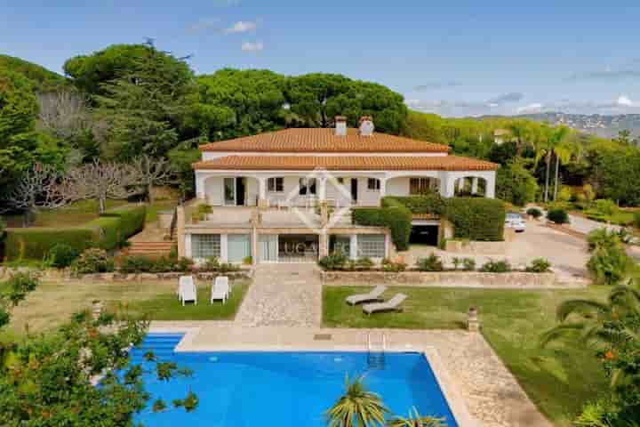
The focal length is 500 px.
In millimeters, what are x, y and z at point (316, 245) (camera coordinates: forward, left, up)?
(27328, 217, -1757)

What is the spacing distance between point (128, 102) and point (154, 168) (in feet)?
18.7

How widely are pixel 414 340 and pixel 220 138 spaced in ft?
112

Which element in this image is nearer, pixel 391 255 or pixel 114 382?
pixel 114 382

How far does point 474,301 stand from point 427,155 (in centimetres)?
1668

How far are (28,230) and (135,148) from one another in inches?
707

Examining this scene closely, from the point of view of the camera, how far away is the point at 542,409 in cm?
1173

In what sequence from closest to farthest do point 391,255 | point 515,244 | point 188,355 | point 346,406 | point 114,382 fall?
point 114,382 < point 346,406 < point 188,355 < point 391,255 < point 515,244

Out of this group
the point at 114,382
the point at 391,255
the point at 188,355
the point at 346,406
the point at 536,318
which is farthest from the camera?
the point at 391,255

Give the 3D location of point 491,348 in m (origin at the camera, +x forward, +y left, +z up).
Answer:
(15.54, -5.27, -4.15)

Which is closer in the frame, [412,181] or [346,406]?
[346,406]

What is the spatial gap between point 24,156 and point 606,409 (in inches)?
1249

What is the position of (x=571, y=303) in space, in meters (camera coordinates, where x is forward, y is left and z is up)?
(11.78, -5.86, -2.11)

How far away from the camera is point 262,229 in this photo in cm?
2605

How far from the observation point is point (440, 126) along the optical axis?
77625 millimetres

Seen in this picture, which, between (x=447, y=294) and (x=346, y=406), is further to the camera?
(x=447, y=294)

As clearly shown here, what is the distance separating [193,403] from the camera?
7.62 m

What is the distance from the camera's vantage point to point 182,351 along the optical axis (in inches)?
600

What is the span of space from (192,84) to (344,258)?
2865 centimetres

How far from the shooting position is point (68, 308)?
19.5 metres

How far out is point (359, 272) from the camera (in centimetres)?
2355

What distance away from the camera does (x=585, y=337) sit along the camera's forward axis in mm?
10250

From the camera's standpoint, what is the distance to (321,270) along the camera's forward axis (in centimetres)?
2425
